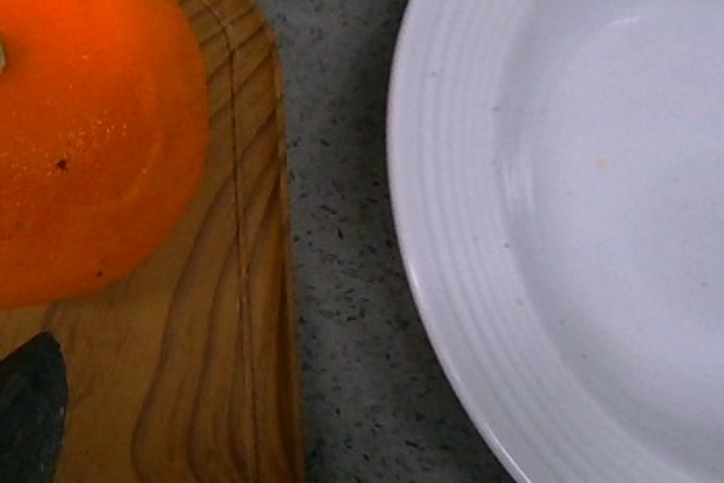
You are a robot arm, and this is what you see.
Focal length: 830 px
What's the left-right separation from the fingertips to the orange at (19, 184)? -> Something like 6.0cm to the left.
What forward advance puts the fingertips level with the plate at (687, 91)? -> Looks like 15.6cm.
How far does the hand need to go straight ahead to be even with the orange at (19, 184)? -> Approximately 3.8cm.
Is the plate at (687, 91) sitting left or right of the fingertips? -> Looks like right.
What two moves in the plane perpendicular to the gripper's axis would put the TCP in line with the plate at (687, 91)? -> Go 10.0cm to the right and 2.4cm down.
